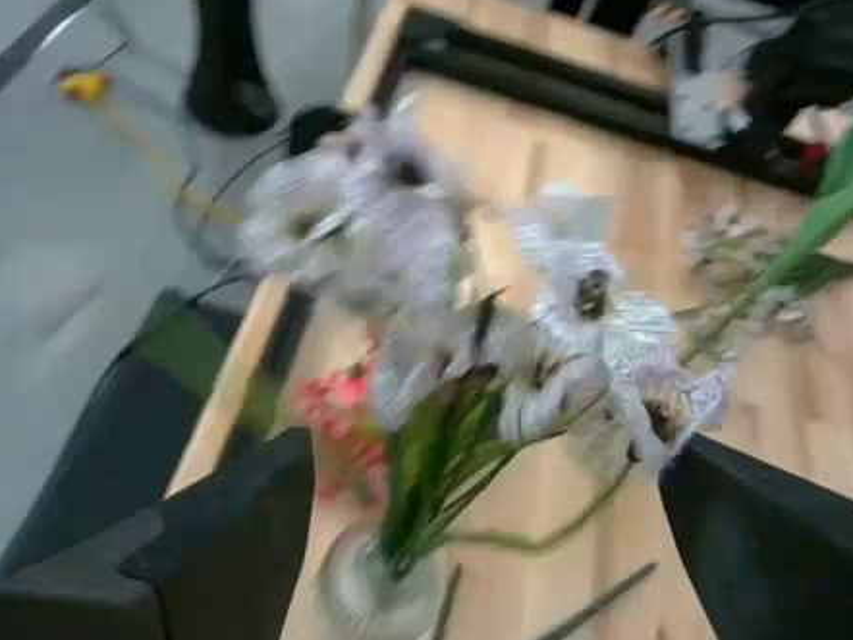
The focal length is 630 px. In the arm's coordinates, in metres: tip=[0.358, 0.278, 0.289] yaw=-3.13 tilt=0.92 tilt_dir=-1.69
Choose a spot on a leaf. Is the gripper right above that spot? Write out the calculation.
Leaf: at (850, 157)
Spot straight below the gripper: (384, 626)
Error right in the picture ≈ 0.200 m
Error up in the picture ≈ 0.188 m
Picture right, in the arm's axes = (cos(yaw), sin(yaw)) = (cos(-3.13), sin(-3.13)) = (-1.000, -0.012)
Picture up, in the arm's axes = (-sin(yaw), cos(yaw)) = (0.012, -1.000)
Move = error right * picture right + error up * picture up = 0.200 * (-1.000, -0.012) + 0.188 * (0.012, -1.000) = (-0.198, -0.190) m
Goal = tip + move = (0.358, 0.278) + (-0.198, -0.190) = (0.160, 0.088) m
Distance to move = sqrt((-0.198)^2 + (-0.190)^2) = 0.274 m
Lined up (within 0.02 m)? 0.274 >= 0.02, so no
